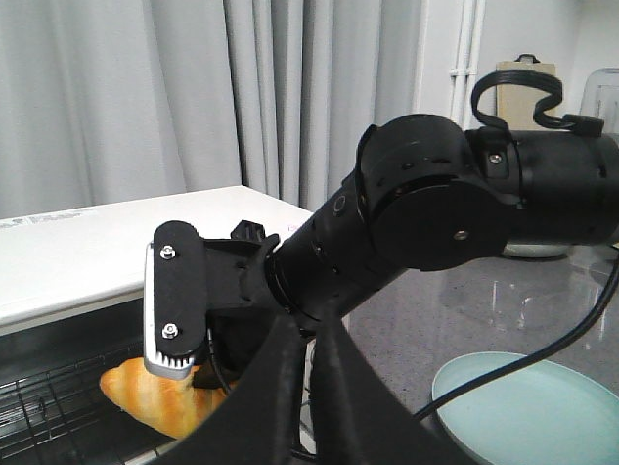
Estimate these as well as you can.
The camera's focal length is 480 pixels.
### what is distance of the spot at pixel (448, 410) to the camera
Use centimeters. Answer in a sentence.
The camera sees the spot at pixel (448, 410) at a depth of 50.1 cm.

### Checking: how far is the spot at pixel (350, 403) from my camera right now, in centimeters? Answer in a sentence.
From the lens, the spot at pixel (350, 403) is about 7.7 cm away.

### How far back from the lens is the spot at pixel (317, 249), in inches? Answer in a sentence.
The camera is separated from the spot at pixel (317, 249) by 9.3 in.

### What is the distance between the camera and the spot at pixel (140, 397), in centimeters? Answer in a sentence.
The spot at pixel (140, 397) appears at a camera distance of 35.9 cm.

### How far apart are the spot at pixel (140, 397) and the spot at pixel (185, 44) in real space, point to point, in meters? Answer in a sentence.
Measured point to point, the spot at pixel (140, 397) and the spot at pixel (185, 44) are 0.510 m apart.

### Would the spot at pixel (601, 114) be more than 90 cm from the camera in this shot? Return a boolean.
true

